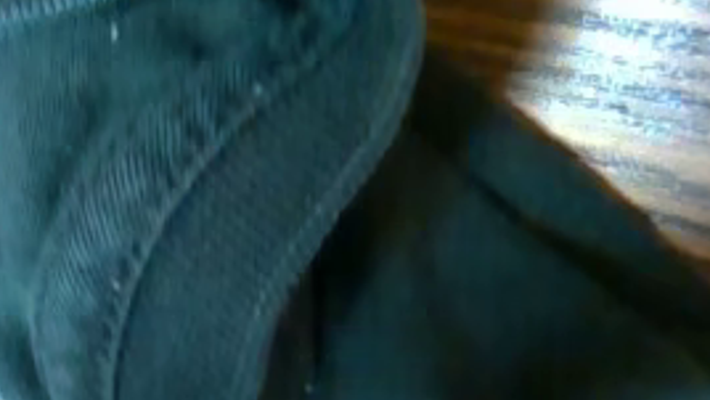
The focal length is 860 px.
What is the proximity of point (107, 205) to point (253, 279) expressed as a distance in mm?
15

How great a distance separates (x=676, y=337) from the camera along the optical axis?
0.329 ft

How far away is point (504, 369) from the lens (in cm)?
10.1

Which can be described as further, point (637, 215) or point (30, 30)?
point (637, 215)

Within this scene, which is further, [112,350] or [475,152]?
[475,152]

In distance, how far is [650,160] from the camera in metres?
0.10

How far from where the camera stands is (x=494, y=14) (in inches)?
4.17

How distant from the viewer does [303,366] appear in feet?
0.33

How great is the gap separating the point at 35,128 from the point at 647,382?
69 mm

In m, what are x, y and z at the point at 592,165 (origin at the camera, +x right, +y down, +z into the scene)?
(0.026, -0.004, 0.107)

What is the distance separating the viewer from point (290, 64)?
0.08 metres

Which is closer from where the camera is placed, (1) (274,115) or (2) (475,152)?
(1) (274,115)

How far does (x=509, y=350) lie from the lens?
101 mm

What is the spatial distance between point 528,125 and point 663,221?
0.059 feet

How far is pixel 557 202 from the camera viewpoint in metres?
0.10

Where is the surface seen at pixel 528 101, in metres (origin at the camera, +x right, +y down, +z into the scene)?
(0.019, -0.011, 0.107)

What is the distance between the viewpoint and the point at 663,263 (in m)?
0.10

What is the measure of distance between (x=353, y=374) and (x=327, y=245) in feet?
0.05

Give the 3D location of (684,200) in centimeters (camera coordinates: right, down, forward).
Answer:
(3.5, 0.0, 10.4)

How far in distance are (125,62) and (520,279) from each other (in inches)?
2.01

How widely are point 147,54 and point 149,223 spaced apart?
15 mm
